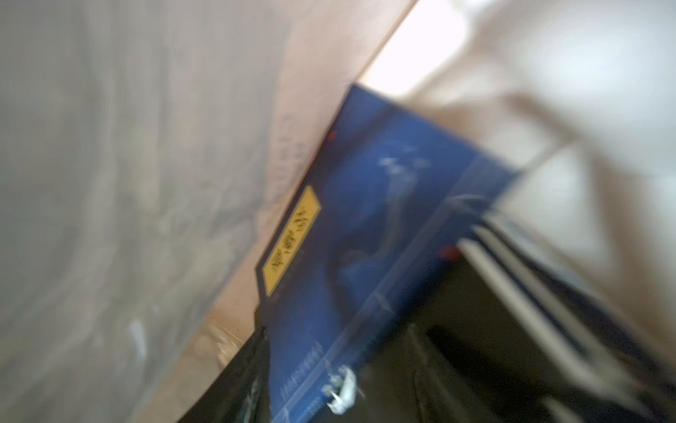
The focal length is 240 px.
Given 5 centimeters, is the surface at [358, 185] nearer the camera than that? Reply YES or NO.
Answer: NO
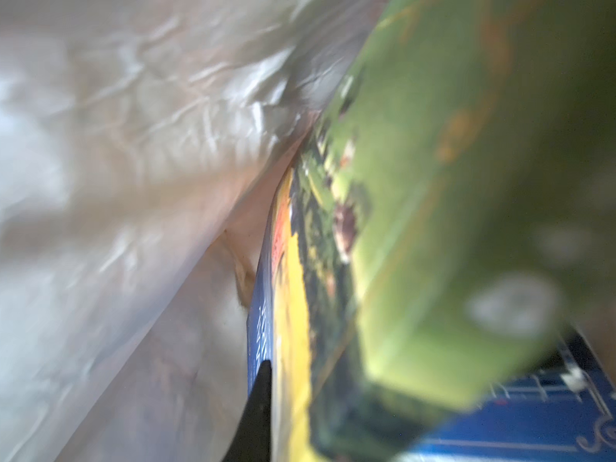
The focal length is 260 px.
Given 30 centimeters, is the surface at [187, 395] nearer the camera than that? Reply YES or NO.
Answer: YES
